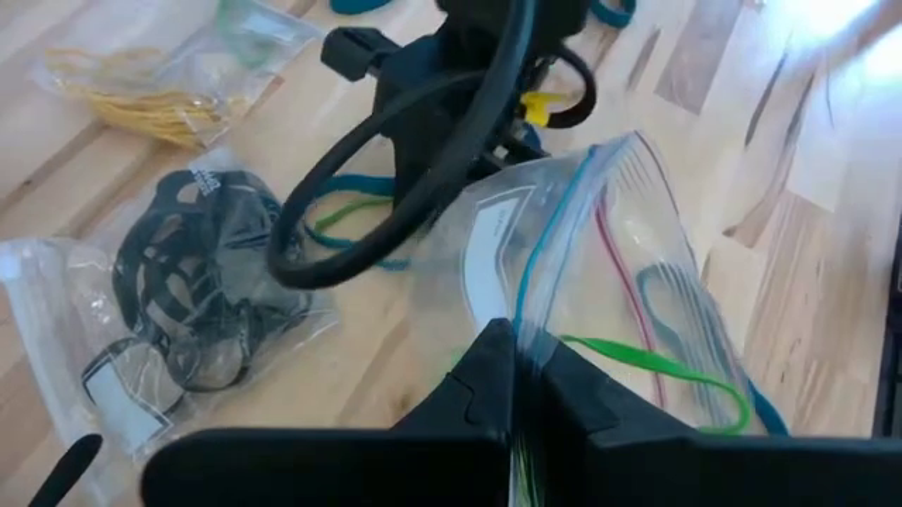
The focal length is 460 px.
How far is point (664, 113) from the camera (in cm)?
39.4
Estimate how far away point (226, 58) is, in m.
0.360
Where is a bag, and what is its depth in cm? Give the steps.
Position in the image: (171, 64)
Edge pixels: (69, 28), (266, 87)
Span in pixels = √((266 - 69)² + (87 - 28)²) = 206 px
Actual span ≈ 16.2 cm
Depth = focal length × actual span / span in pixels = 460 × 16.2 / 206 = 36.2 cm
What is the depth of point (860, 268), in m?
0.356
